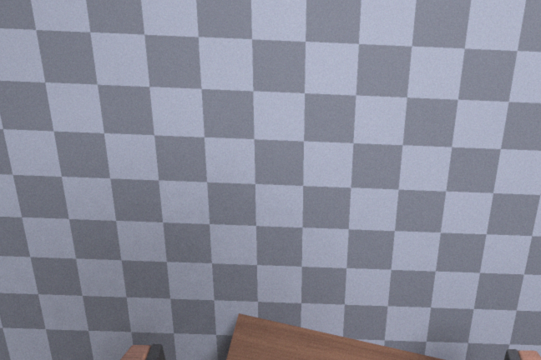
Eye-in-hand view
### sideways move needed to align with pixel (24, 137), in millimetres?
left: 79

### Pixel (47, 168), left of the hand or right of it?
left

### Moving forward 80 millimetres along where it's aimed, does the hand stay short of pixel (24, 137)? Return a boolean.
False

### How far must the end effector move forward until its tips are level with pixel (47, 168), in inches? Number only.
1.6

